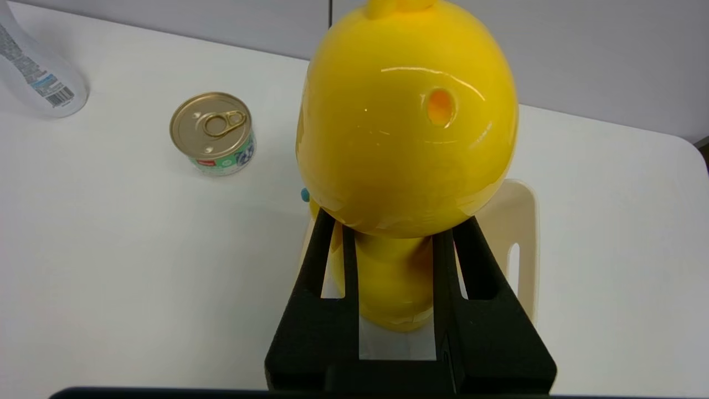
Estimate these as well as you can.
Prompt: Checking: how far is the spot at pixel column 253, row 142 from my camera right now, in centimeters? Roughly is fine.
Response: Close to 34 centimeters.

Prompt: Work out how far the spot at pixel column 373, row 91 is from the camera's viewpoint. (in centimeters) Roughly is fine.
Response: Looks like 7 centimeters.

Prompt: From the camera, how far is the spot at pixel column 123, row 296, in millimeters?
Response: It's about 282 millimeters away.

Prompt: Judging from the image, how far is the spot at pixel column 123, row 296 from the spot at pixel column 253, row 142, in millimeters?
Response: It comes to 167 millimeters.

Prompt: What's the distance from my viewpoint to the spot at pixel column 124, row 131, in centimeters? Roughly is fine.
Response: 34 centimeters from the camera.

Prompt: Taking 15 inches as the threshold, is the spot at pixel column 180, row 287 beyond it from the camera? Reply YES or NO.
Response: NO.

